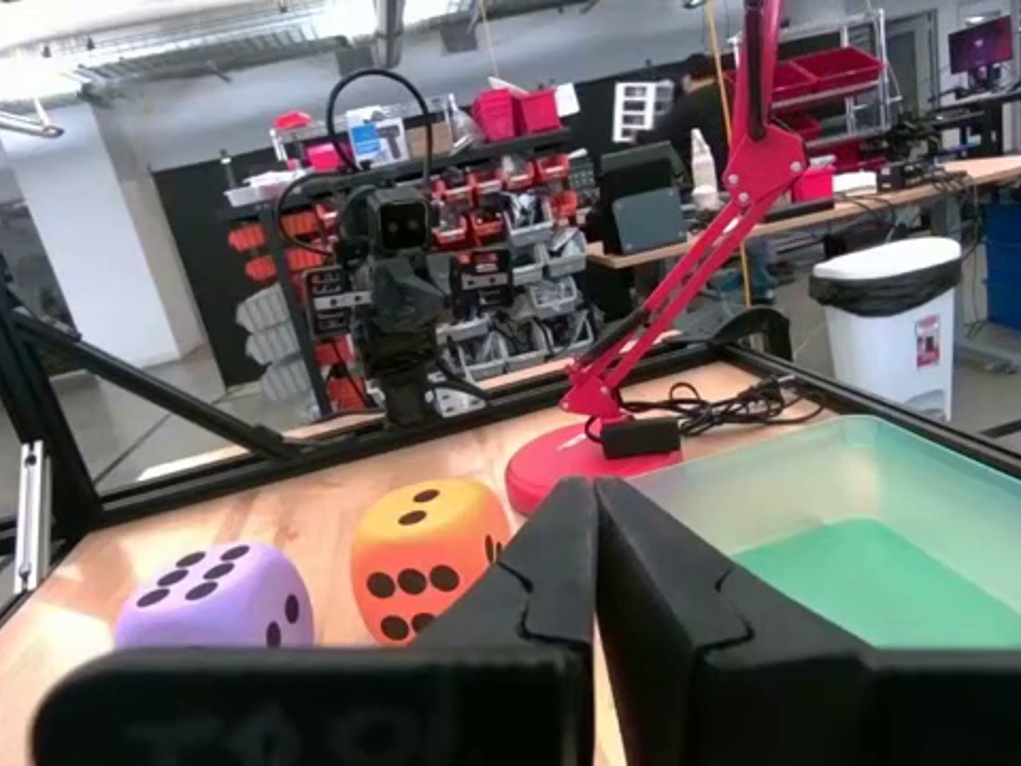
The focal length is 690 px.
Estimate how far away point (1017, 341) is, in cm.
274.9
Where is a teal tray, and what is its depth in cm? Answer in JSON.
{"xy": [939, 556], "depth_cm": 37.8}
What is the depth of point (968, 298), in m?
3.078
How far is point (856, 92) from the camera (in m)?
3.568
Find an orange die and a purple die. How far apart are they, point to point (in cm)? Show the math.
Orange die: at (428, 541), depth ≈ 37.3 cm
Purple die: at (230, 596), depth ≈ 35.7 cm
Difference in the image plane ≈ 10.4 cm
Depth difference = 37.3 − 35.7 = 1.6 cm
Straight-line distance = √(difference in the image plane² + depth difference²) = √(10.4² + 1.6²) = 10.5 cm
